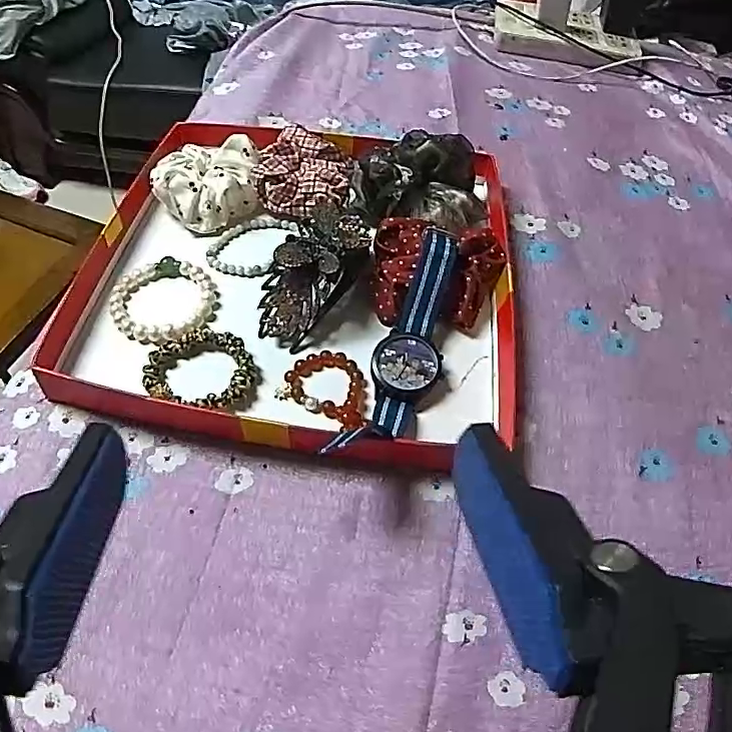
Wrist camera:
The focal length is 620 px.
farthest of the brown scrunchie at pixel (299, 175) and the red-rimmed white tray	brown scrunchie
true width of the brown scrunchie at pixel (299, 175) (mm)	70
